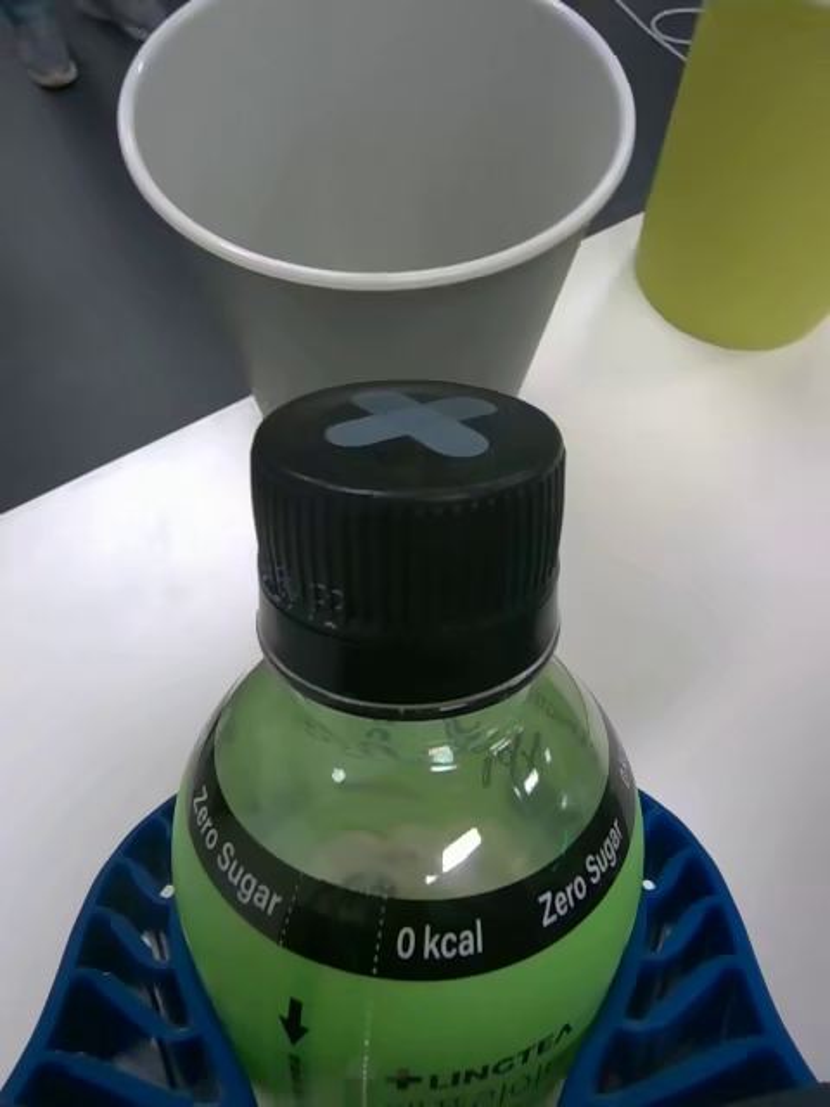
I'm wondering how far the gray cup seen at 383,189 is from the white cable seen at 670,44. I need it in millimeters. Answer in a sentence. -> The straight-line distance between the white cable seen at 670,44 and the gray cup seen at 383,189 is 1868mm.
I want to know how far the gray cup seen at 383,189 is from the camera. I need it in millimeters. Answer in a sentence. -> From the viewpoint of this photo, the gray cup seen at 383,189 is 405mm away.
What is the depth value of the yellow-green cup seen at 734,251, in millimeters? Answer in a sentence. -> The camera is separated from the yellow-green cup seen at 734,251 by 446mm.
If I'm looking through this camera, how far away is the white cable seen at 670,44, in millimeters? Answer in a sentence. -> Along the camera's viewing axis, the white cable seen at 670,44 is 1744mm out.
